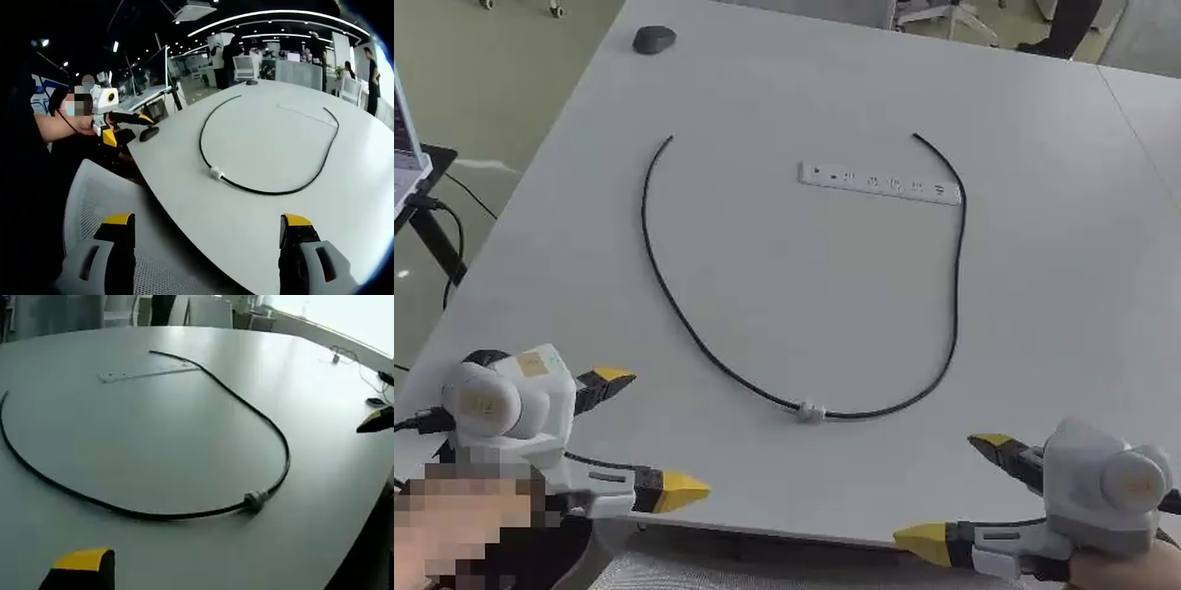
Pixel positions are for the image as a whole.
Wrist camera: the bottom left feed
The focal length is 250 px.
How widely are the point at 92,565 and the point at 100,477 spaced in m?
0.246

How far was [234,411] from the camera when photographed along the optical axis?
53.4cm

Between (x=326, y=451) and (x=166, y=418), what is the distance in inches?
12.57

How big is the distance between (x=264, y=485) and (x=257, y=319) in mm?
2640

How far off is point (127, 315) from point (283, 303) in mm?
1835

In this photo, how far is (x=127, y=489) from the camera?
12.30 inches

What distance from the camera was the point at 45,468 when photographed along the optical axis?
1.024 feet

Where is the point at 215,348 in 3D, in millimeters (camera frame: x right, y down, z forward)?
(64, -383, 978)

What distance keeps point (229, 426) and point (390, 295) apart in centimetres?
240.1

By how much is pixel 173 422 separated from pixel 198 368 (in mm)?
325

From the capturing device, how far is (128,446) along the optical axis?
1.262 ft

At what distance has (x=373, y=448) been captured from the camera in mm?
495

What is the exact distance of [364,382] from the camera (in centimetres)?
108.5

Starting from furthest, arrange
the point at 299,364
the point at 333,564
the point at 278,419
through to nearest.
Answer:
1. the point at 299,364
2. the point at 278,419
3. the point at 333,564

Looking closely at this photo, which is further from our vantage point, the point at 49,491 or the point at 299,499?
the point at 299,499

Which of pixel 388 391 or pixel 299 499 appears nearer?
pixel 299 499

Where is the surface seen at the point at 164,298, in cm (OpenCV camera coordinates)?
(-42.0, -151.6, 237.1)

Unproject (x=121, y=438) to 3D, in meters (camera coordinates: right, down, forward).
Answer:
(-0.123, -0.006, 0.396)

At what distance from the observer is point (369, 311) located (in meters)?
1.772

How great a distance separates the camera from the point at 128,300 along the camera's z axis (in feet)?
8.097

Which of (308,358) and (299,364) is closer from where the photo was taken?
(299,364)

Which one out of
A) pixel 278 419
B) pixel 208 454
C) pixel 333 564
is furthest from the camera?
pixel 278 419

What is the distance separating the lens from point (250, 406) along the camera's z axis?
1.833ft
